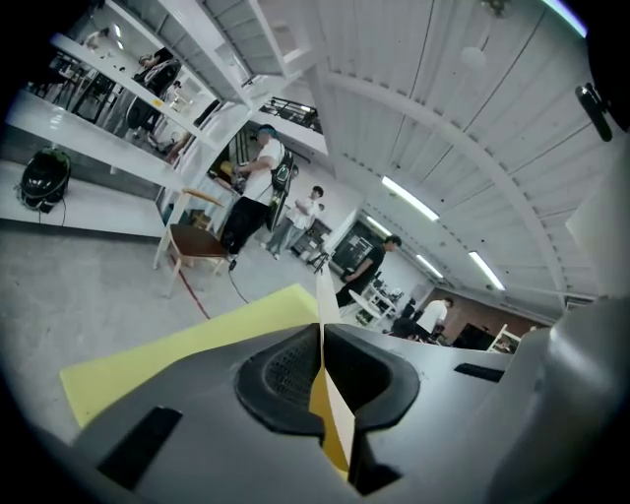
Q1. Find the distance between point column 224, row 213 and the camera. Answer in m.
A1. That's 1.445 m.

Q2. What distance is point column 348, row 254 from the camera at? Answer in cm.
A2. I'd estimate 530.3 cm.

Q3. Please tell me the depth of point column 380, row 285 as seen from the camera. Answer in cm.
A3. 388.7 cm or so.

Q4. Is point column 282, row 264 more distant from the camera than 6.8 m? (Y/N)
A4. N.

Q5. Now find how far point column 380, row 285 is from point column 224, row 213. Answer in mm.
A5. 3905 mm

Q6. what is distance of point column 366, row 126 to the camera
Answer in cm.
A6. It's roughly 205.4 cm from the lens.

